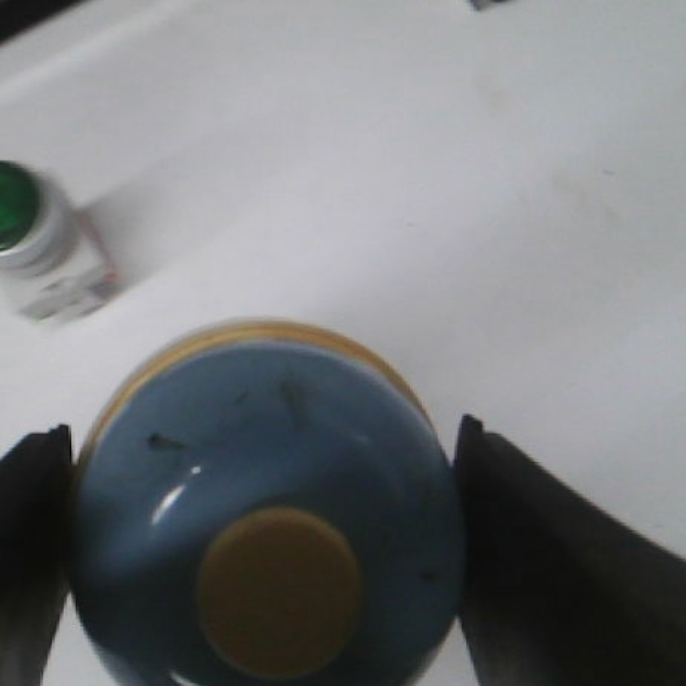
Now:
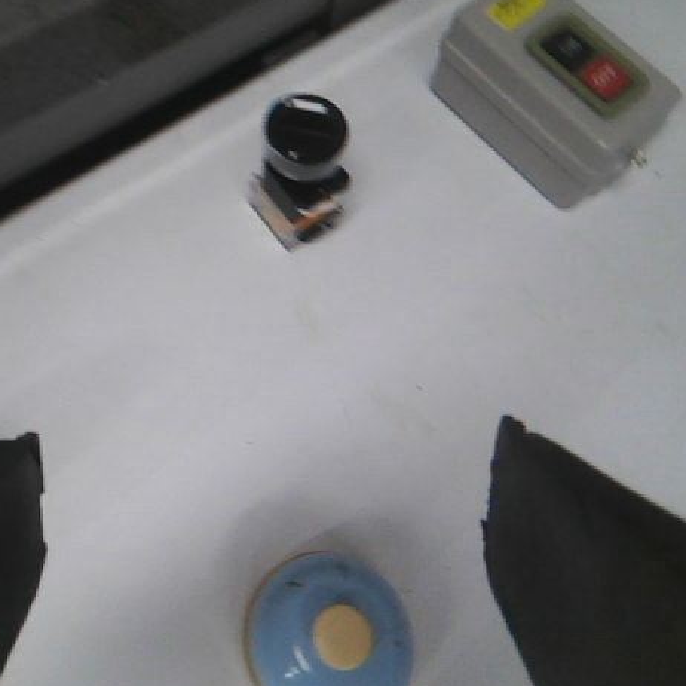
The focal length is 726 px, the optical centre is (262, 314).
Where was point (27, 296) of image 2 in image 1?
[167, 48]
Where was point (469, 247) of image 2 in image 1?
[679, 10]
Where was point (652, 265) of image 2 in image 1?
out of view
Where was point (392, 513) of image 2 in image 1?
[566, 305]
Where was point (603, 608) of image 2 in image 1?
on the gripper
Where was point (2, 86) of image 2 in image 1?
out of view
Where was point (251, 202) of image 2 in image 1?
out of view
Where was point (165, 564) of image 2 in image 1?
hidden
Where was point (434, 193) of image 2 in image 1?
out of view
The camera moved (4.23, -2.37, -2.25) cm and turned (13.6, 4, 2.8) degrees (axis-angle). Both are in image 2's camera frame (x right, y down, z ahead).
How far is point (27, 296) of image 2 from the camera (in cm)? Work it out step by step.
Match in image 1: (167, 48)
Lens distortion: small
With the camera's turn undone = (167, 48) rotated by (-13.6, -4, -2.8) degrees = (113, 235)
Shift in x = 113 − 27 = 86 px
Pixels from centre = 113 − 262 = -149 px
Depth = (focal length × move right − pixels from centre × move ahead) / shift = (726 × 4.23 − (-149) × (-2.25)) / 86 = (3070.98 − 335.25) / 86 = 2735.73 / 86 = 31.8 cm
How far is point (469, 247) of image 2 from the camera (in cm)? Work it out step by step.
Match in image 1: (679, 10)
Lens distortion: small
With the camera's turn undone = (679, 10) rotated by (-13.6, -4, -2.8) degrees = (579, 188)
Shift in x = 579 − 469 = 110 px
Pixels from centre = 579 − 262 = 317 px
Depth = (focal length × move right − pixels from centre × move ahead) / shift = (726 × 4.23 − 317 × (-2.25)) / 110 = (3070.98 − (-713.25)) / 110 = 3784.23 / 110 = 34.4 cm
